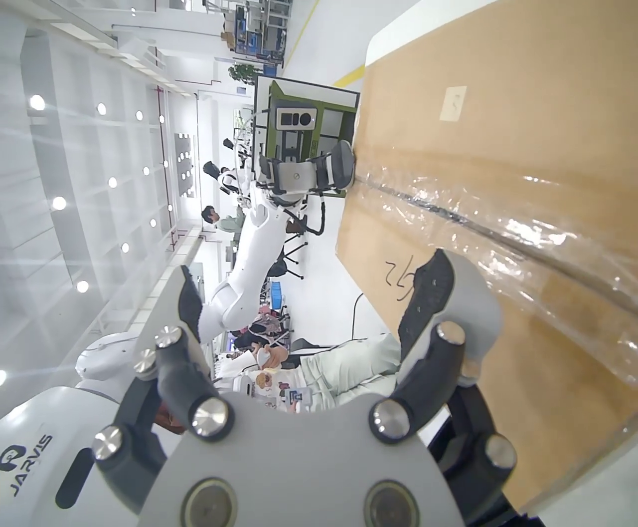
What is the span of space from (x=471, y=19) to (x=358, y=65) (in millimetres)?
2394

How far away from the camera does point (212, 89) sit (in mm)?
5584

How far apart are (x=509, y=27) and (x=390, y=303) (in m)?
0.20

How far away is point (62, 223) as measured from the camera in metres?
3.62

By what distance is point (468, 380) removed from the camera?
70 millimetres

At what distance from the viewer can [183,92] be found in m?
5.60

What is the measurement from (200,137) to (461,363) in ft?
22.67

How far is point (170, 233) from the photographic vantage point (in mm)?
6041

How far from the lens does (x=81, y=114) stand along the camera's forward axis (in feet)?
12.47

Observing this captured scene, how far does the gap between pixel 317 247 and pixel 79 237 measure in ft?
13.46

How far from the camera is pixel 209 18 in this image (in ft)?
14.62

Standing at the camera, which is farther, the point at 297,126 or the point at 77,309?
the point at 77,309

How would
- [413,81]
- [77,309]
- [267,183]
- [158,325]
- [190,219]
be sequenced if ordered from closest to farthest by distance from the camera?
[158,325] < [413,81] < [267,183] < [77,309] < [190,219]

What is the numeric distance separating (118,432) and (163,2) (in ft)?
24.34

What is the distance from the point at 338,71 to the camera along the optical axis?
7.826 feet

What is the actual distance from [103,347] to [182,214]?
634.5cm

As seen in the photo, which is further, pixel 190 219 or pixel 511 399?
pixel 190 219

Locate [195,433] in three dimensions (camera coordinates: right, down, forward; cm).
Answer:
(-2.6, 4.0, 5.3)

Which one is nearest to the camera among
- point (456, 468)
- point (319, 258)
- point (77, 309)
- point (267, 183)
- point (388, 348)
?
point (456, 468)

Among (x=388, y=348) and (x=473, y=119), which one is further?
(x=388, y=348)

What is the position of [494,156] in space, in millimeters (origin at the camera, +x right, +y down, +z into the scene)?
(96, -51, 116)

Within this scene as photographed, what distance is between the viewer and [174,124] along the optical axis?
5683 mm

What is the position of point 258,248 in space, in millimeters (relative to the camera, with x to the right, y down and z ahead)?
(-100, -13, 470)
